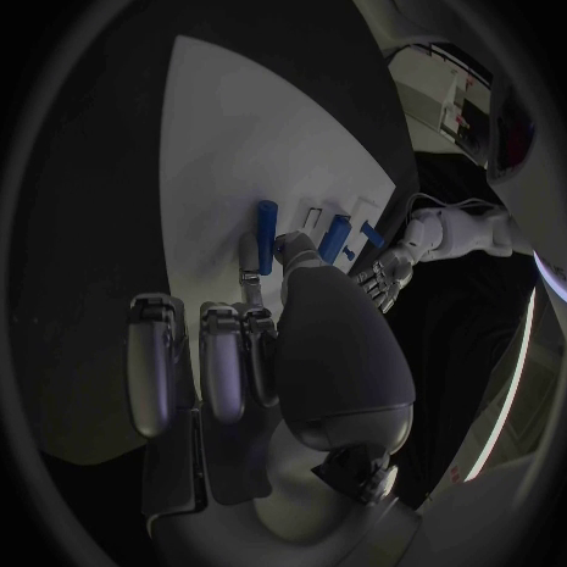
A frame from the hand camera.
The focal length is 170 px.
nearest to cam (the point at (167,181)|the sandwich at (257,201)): not found
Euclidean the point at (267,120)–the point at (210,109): 38mm
